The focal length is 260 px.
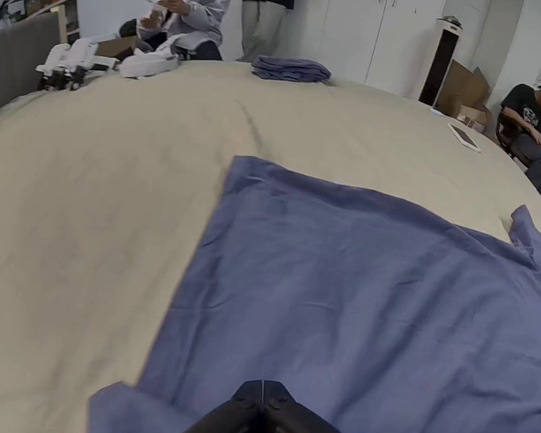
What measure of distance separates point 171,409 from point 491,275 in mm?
392

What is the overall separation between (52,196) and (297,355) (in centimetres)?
35.0

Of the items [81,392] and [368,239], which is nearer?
[81,392]

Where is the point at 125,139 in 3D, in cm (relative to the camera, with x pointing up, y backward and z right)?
(13.4, -38.2, -23.0)

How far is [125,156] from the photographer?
34.4cm

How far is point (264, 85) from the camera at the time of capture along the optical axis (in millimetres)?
648

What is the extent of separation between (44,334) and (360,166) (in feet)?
1.423

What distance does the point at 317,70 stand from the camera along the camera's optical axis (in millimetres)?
711

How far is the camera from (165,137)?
38.8cm

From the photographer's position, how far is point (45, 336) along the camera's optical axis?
150 millimetres

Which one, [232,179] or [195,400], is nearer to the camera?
[195,400]

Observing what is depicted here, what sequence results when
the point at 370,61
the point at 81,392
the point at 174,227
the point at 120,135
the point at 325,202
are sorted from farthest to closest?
the point at 370,61 > the point at 120,135 > the point at 325,202 > the point at 174,227 > the point at 81,392

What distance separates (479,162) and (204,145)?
67.3cm

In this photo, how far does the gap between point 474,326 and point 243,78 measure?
2.465ft

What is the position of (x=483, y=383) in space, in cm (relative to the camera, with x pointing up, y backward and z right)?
(-14.8, -16.4, 21.2)

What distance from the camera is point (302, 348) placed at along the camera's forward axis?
0.177 meters

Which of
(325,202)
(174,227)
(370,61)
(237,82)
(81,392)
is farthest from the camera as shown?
(370,61)

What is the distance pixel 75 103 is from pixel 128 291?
25.73 inches

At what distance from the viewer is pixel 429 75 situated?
5.414 feet

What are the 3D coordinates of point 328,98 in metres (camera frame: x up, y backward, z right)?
(0.304, -0.629, 0.144)

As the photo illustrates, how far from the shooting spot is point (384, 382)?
16.4cm

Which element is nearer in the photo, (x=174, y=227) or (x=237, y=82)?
(x=174, y=227)

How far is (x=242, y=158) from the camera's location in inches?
13.74
